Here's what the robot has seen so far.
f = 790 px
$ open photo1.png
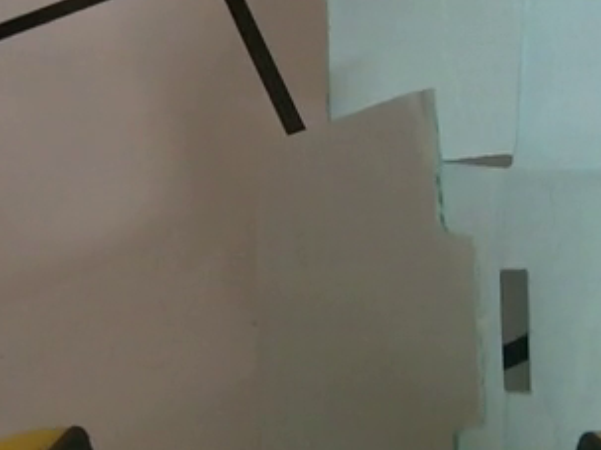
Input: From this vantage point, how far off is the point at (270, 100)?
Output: The camera is 15.5 cm from the point at (270, 100).
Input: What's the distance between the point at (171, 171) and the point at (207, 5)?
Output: 3.7 cm
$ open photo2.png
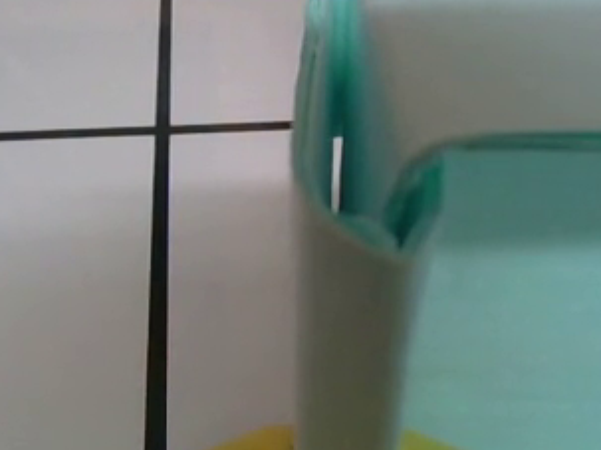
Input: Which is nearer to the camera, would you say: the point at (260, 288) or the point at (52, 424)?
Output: The point at (52, 424), it seems.
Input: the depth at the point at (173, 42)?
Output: The depth is 24.5 cm.
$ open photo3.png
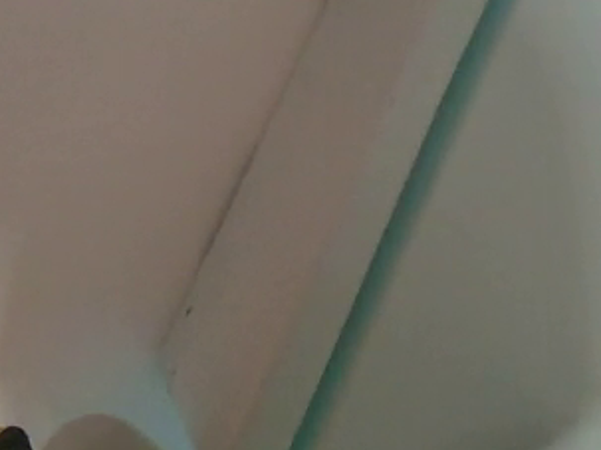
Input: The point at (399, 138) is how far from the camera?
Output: That's 8.6 cm.
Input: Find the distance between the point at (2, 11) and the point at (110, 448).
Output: About 6.6 cm.
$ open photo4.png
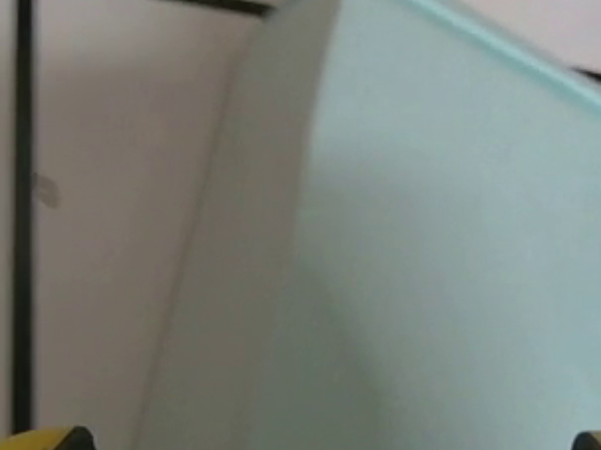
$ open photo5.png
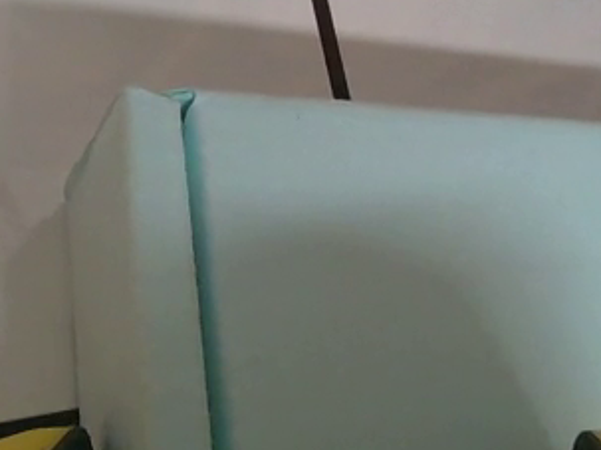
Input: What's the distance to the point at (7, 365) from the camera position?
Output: 11.0 cm.
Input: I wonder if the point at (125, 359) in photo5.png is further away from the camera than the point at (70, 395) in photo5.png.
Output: No
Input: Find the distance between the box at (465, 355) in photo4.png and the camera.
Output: It's roughly 12.5 cm from the lens.
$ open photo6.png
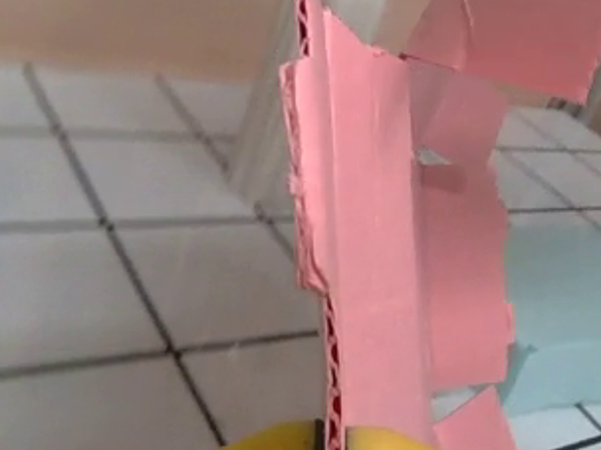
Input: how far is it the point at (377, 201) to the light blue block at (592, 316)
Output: Approximately 32.5 cm.
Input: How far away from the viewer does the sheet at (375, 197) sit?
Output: The depth is 12.2 cm.
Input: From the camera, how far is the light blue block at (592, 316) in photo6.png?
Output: 41.1 cm, roughly.
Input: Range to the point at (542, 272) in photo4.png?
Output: Estimated at 13.8 cm.
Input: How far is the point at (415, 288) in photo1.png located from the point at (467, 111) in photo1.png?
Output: It comes to 7.4 cm.
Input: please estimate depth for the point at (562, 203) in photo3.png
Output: I'd say 9.6 cm.
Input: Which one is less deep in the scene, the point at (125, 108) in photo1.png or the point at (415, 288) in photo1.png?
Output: The point at (415, 288) in photo1.png, it seems.
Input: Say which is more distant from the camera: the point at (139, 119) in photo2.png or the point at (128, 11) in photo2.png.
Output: The point at (128, 11) in photo2.png is more distant.
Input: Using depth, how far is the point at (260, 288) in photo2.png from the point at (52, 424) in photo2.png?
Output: Just about 5.0 cm.
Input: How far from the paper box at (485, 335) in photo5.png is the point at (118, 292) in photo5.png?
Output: I get 4.4 cm.
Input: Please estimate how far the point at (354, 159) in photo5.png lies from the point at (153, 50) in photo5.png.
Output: About 5.5 cm apart.
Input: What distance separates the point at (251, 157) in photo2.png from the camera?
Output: I'd estimate 20.5 cm.
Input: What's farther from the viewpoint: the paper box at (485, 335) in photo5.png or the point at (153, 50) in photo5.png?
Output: Farther: the point at (153, 50) in photo5.png
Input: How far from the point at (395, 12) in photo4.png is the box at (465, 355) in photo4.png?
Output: My estimate is 5.9 cm.
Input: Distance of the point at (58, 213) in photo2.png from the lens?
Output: Maybe 18.7 cm.
